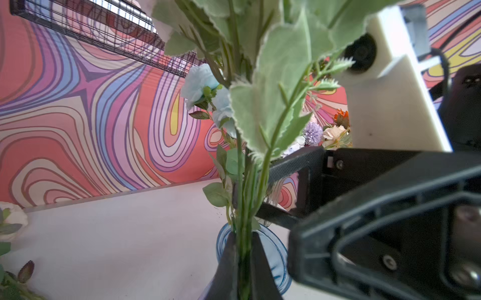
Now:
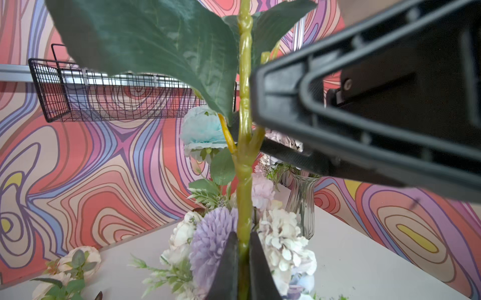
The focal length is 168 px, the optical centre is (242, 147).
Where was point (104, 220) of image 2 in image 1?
[34, 174]
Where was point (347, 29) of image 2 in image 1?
moved
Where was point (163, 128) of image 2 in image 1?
[143, 83]
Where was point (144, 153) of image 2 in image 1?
[113, 105]
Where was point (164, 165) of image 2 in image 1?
[133, 125]
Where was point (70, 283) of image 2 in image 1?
out of view
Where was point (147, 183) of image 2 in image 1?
[108, 141]
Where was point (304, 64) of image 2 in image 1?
moved
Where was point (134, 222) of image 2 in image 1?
[78, 183]
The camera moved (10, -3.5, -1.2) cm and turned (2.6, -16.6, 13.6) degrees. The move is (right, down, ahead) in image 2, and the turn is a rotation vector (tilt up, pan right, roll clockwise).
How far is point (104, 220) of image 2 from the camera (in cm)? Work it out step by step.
Same point in image 1: (34, 174)
Lens distortion: small
Without the rotation = (34, 174) rotated by (-2.6, 16.6, -13.6) degrees = (134, 207)
Disparity in x = 134 − 104 = 30 px
Pixels from centre = 134 − 242 = -108 px
Depth = (focal length × move right − pixels from centre × move ahead) / disparity = (168 × 10 − (-108) × (-1.2)) / 30 = (1680 − 129.6) / 30 = 1550.4 / 30 = 51.7 cm
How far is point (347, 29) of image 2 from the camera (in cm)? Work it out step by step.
Same point in image 1: it moved, so can't triangulate
Depth ≈ 5.0 cm
